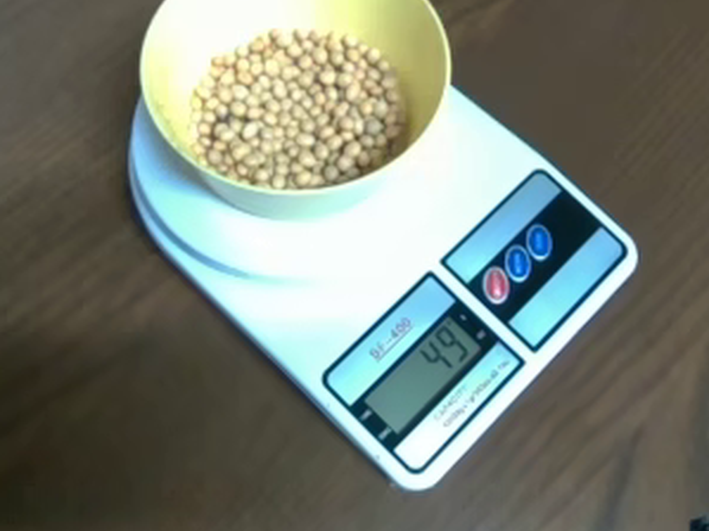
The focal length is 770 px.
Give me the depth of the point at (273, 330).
Roughly 31.5 centimeters

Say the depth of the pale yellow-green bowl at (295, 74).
Roughly 33.4 centimeters

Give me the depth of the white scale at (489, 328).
Roughly 32.5 centimeters

